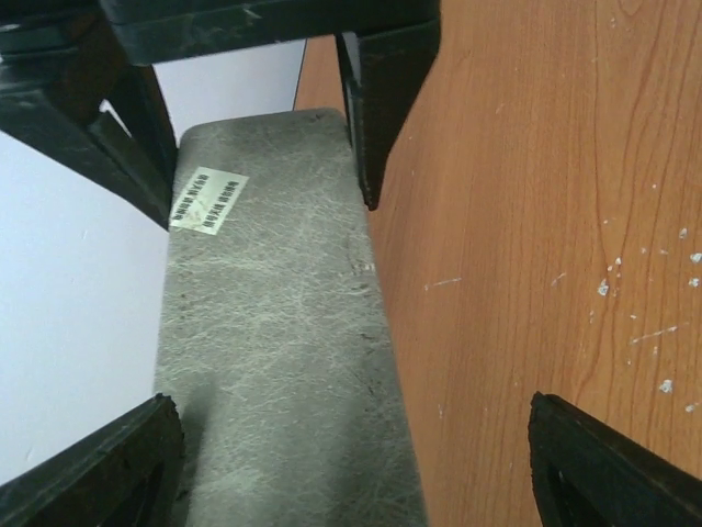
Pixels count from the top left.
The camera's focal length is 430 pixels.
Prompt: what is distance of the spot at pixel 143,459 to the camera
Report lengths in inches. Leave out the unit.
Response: 3.2

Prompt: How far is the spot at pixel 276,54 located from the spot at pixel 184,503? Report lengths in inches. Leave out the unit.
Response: 23.4

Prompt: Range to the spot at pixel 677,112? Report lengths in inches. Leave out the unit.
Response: 8.9

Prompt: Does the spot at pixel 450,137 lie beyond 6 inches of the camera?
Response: yes

